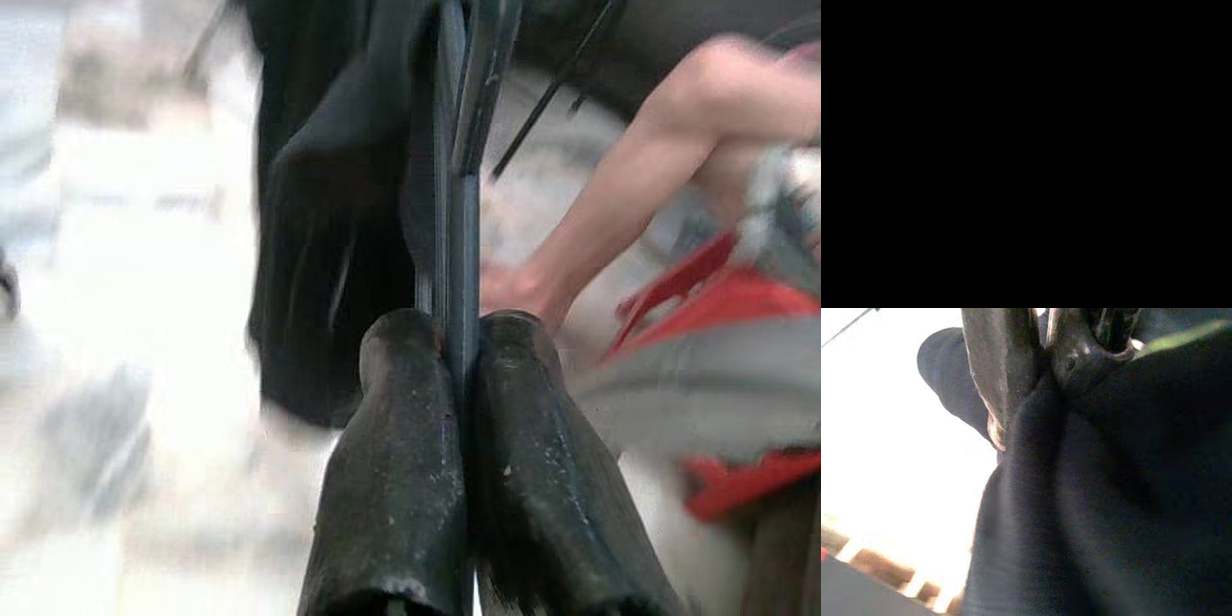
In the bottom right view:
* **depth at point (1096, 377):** 61 millimeters.
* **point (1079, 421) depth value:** 62 millimeters.
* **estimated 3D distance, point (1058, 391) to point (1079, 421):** 10 millimeters.
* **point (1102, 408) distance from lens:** 63 millimeters.
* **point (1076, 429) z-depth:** 61 millimeters.
